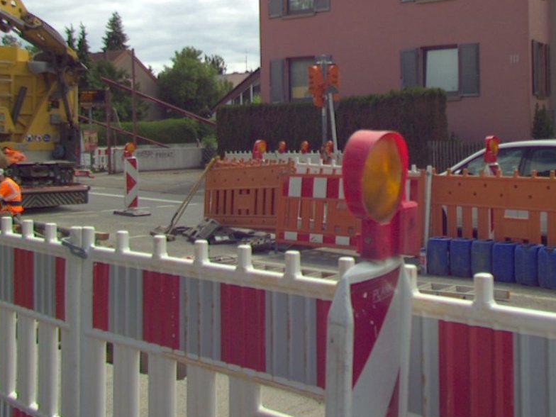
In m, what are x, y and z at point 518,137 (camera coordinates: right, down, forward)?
(6.67, -1.92, 19.41)

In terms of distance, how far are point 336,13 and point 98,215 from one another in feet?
33.6

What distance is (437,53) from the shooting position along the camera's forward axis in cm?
2054

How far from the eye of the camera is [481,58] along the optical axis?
64.6 feet

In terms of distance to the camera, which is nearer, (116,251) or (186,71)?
(116,251)

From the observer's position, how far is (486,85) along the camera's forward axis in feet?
64.8

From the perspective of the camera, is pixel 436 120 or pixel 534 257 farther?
pixel 436 120

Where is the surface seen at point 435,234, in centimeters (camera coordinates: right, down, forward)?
(181, 29, 817)

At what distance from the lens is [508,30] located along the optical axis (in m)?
19.2

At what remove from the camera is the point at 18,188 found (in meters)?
15.0

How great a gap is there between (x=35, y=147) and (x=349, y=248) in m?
9.84

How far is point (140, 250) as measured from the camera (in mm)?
10563

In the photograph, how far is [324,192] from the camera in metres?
8.98

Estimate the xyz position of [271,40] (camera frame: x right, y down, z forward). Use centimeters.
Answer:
(-23, -553, 2358)

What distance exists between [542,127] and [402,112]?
4.27 metres

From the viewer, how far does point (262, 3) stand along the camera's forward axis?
23.6m

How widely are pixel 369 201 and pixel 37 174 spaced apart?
29.7 feet

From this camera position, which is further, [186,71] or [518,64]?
[186,71]

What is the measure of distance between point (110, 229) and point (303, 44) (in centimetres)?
1134

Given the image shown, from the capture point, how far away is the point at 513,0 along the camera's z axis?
19.0m

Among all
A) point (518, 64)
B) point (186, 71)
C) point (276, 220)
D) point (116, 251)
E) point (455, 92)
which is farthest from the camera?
point (186, 71)

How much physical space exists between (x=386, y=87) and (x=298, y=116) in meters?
3.03

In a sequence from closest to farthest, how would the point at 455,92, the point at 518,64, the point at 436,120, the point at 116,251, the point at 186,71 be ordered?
the point at 116,251 < the point at 436,120 < the point at 518,64 < the point at 455,92 < the point at 186,71
